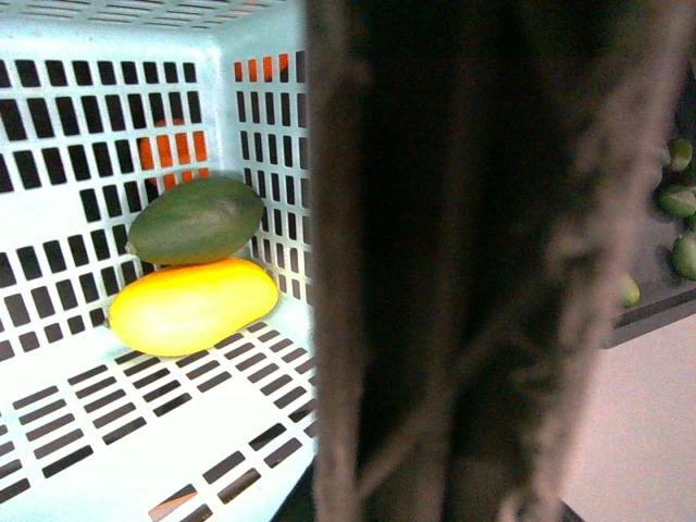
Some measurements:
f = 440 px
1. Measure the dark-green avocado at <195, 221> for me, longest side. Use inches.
Best guess, 3.5 in.
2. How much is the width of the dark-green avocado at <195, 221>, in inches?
Just about 2.1 in.
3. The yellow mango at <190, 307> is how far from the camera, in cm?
Roughly 27.8 cm from the viewpoint.
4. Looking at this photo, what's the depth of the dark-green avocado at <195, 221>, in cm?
26.9 cm from the camera.
